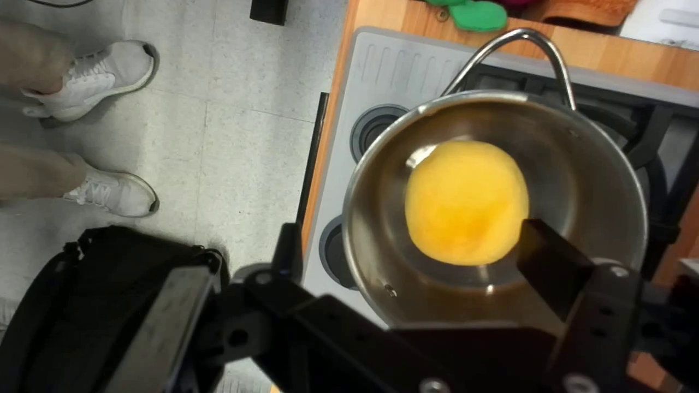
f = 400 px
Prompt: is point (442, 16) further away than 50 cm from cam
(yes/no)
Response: No

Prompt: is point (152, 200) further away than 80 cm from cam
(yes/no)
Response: Yes

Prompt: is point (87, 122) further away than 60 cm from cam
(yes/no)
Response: Yes

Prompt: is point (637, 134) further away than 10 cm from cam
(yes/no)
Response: Yes

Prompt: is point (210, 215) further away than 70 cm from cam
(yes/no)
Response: Yes

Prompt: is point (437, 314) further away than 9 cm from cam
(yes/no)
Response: Yes

